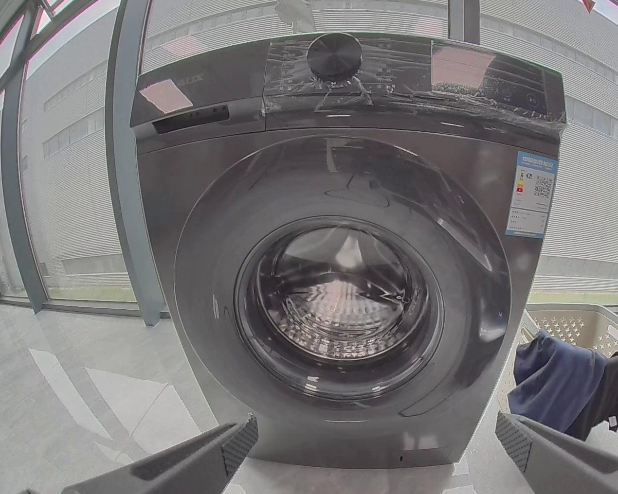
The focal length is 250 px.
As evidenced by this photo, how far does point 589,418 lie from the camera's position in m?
0.273

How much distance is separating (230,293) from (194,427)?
0.613 m

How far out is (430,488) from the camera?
1.233 feet

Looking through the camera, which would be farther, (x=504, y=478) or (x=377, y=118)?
(x=504, y=478)

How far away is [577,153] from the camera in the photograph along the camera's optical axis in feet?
2.563

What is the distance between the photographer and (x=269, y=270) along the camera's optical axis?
368 mm

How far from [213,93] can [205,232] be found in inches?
6.70

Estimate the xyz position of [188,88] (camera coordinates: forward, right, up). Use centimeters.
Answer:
(30.0, -16.1, 20.4)

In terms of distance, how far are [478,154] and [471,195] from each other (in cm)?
5.1

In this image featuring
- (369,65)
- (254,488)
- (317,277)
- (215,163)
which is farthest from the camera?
(254,488)

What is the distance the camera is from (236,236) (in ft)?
1.059

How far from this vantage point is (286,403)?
396 millimetres

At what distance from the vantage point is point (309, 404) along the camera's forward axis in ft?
1.284

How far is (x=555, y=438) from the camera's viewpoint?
0.039 m

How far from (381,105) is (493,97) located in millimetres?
130

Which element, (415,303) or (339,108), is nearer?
(339,108)

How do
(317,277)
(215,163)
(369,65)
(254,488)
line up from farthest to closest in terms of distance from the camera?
(254,488) → (317,277) → (215,163) → (369,65)

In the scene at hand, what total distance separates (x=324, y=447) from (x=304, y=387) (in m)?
0.204

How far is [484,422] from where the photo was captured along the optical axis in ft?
1.685

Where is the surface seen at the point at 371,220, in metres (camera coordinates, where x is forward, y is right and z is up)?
(0.300, 0.073, 0.034)

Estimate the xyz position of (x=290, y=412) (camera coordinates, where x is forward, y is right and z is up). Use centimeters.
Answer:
(41.0, -4.7, -30.0)

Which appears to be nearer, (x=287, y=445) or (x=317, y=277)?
(x=317, y=277)

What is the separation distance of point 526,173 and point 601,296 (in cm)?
166.1
